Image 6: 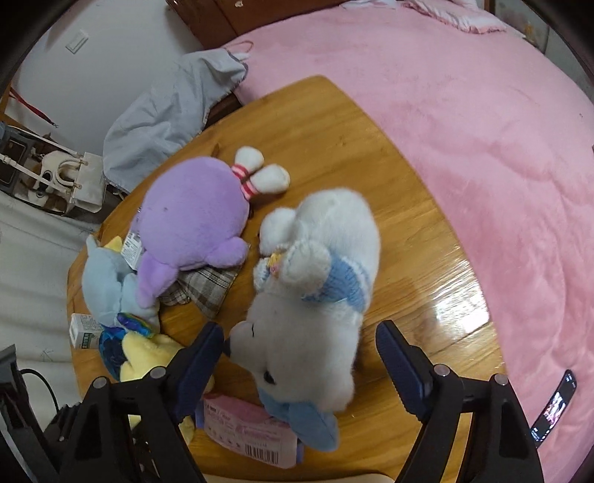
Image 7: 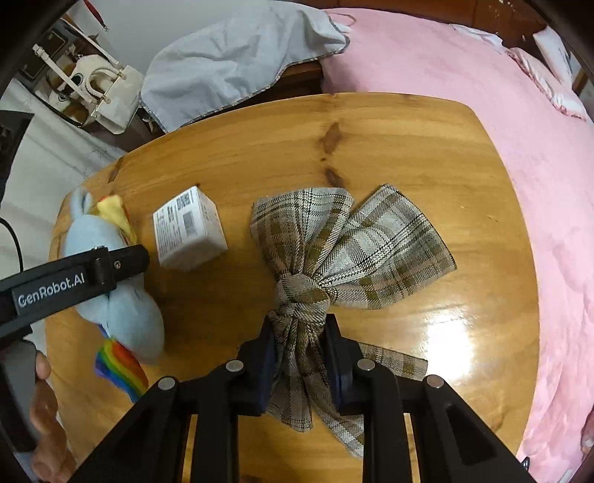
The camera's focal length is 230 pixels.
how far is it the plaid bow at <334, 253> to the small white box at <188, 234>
9.5 centimeters
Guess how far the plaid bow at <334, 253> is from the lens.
13.1 centimeters
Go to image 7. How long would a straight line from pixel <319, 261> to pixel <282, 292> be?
2.6 centimeters
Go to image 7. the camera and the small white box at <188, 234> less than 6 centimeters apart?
nope
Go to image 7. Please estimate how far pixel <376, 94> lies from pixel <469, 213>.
15.7 centimeters
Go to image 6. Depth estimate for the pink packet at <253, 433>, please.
12.1 centimeters
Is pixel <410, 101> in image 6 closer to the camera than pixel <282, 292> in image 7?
nope
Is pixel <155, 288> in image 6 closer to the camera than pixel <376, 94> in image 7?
yep
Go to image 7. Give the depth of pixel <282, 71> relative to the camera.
41.8 centimeters
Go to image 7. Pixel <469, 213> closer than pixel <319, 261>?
nope
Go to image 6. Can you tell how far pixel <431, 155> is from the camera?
25.9 centimeters
